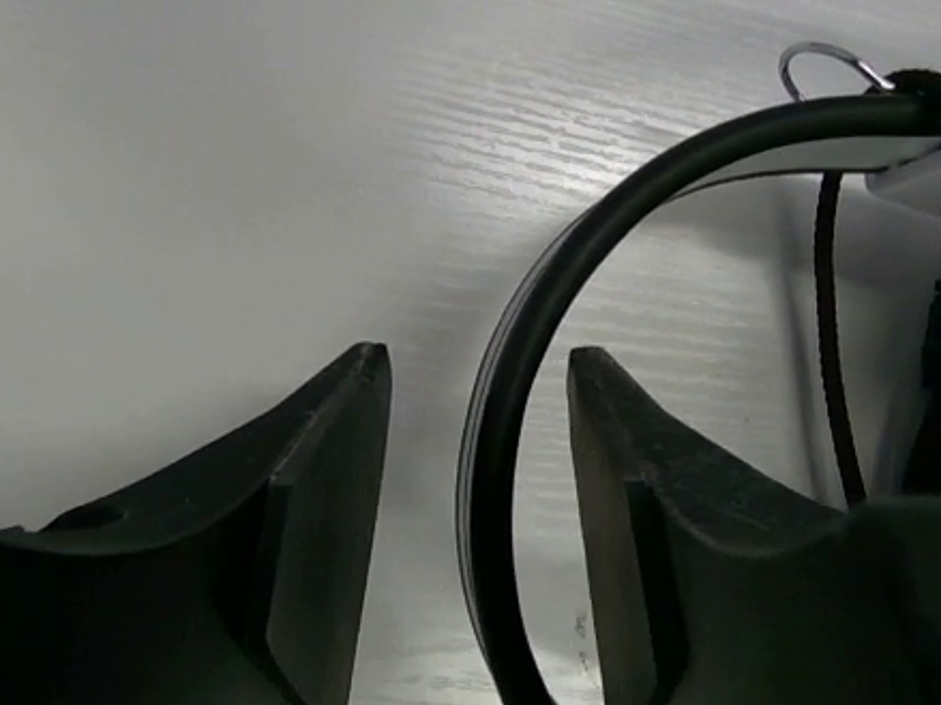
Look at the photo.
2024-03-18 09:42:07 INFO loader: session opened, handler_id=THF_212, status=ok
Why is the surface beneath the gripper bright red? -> It isn't red; it's pale grey or whitish.
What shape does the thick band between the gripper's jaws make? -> It makes a curved arc, like part of a circle.
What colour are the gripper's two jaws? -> Black or very dark grey.
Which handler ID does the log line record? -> THF_212
